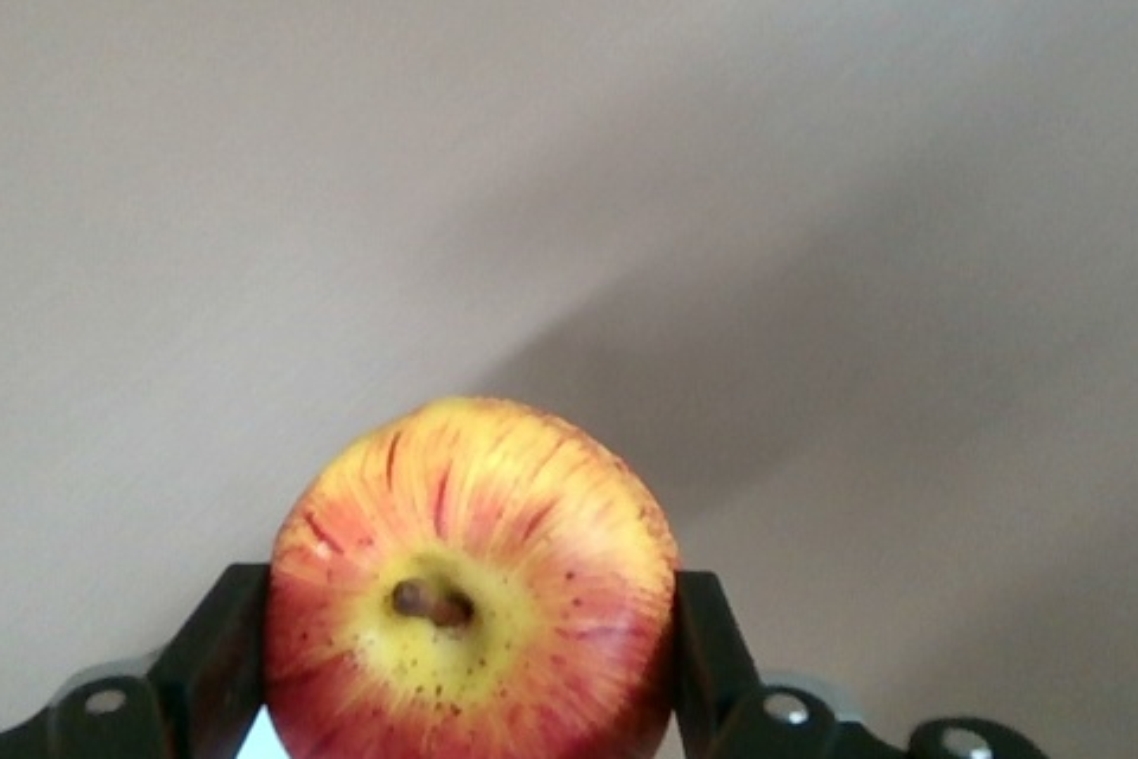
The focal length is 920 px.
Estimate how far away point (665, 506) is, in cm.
28.4
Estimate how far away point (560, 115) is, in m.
0.283
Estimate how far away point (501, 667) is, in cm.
13.1
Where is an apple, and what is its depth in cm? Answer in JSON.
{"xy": [470, 617], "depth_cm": 13.7}
